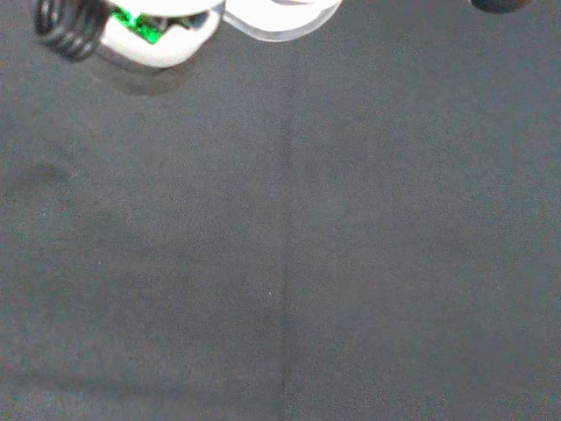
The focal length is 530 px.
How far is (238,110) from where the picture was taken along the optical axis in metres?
0.34

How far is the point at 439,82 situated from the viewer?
40.0 centimetres

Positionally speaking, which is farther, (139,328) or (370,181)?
(370,181)

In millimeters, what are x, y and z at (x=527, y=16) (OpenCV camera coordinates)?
(213, -171, 472)

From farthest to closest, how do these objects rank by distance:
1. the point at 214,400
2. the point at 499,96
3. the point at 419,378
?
the point at 499,96, the point at 419,378, the point at 214,400

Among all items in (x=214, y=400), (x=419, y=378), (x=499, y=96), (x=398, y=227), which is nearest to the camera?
(x=214, y=400)

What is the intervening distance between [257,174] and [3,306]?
14.8 cm

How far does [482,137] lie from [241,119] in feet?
0.58

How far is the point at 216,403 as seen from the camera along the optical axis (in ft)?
0.83

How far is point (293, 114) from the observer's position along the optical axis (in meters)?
0.35

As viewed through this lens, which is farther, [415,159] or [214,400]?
[415,159]

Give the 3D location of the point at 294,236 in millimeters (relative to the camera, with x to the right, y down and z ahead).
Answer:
(6, 14, 305)

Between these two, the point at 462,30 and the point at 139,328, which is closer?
the point at 139,328

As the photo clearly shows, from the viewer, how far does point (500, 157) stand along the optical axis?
0.38 m

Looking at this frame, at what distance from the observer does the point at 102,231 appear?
277 millimetres

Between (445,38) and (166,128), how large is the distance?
0.24 metres

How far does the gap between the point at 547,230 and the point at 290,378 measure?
0.21 m

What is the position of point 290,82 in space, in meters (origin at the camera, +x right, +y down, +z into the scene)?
(0.005, -0.087, 0.360)

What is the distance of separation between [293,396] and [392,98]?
218mm

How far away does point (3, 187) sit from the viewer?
27.3 cm

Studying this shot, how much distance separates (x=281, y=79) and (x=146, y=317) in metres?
0.18

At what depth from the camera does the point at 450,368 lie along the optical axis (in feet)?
0.96

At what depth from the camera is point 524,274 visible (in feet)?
1.10
